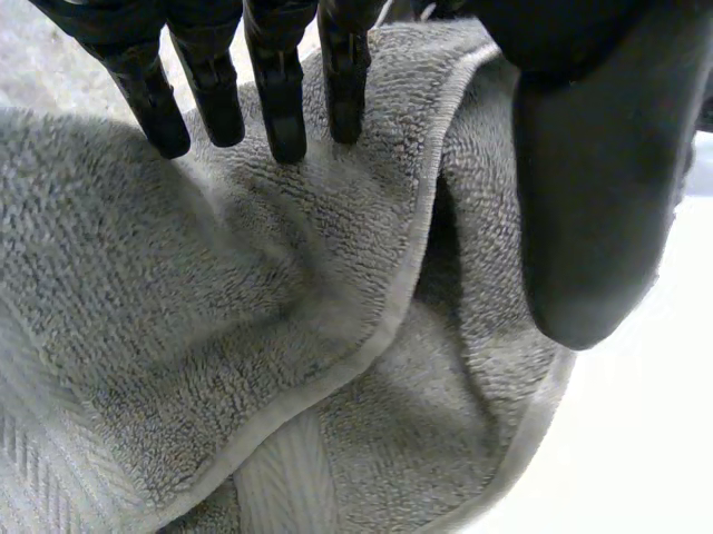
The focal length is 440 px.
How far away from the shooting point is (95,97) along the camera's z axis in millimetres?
601

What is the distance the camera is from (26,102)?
0.544 metres

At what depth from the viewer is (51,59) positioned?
55.4cm
